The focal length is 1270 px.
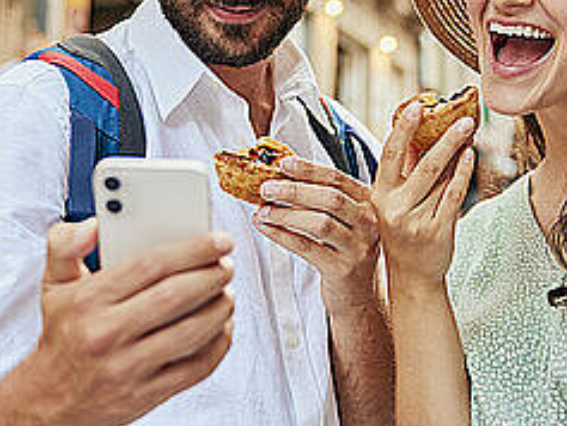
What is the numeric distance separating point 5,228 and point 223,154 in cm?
39

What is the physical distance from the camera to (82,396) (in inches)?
51.4

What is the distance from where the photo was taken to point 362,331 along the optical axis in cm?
220

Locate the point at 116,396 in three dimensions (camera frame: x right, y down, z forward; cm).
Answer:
(-17, 18, 129)

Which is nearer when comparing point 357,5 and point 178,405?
point 178,405

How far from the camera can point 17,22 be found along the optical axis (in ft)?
36.2

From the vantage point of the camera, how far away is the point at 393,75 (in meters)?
22.0

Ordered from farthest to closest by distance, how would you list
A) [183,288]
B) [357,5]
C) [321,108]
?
[357,5] > [321,108] > [183,288]

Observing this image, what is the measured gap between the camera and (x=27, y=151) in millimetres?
1773

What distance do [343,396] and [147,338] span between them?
106 centimetres

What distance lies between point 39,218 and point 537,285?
93 centimetres

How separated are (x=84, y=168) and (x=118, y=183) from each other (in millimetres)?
566

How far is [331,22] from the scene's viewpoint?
18.1m

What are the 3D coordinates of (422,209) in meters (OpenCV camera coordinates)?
(0.22, -0.01, 2.00)

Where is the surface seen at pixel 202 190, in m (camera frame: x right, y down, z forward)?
(-0.08, -0.02, 1.26)

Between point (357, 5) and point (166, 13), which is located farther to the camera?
point (357, 5)

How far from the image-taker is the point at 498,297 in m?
2.30

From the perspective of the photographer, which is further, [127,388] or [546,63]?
[546,63]

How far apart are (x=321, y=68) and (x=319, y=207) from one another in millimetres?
15806

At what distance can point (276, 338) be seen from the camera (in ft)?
6.78

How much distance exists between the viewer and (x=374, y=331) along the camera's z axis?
2226mm

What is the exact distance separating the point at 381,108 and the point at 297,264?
63.6ft

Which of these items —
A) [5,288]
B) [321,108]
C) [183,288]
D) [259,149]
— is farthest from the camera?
[321,108]
